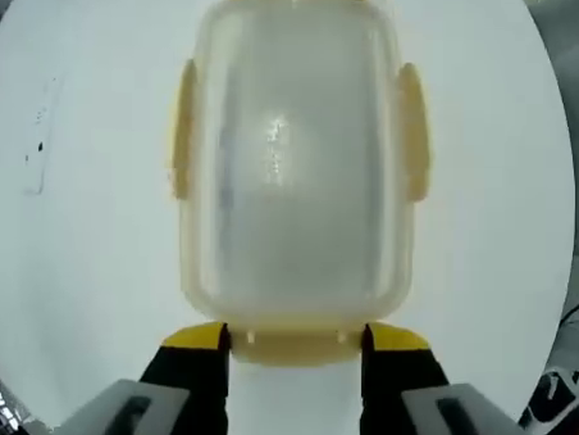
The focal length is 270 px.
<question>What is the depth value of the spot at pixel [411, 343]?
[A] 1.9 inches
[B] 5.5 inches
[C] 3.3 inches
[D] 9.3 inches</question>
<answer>C</answer>
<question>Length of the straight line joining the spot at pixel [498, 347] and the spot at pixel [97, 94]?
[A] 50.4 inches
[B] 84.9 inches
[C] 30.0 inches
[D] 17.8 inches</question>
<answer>D</answer>
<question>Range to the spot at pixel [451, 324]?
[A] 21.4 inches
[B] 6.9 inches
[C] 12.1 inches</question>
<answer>B</answer>
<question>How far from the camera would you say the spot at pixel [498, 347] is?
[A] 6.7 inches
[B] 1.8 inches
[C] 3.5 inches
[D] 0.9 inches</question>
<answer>A</answer>
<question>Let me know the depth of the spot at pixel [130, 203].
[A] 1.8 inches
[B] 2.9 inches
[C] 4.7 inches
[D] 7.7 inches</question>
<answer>D</answer>
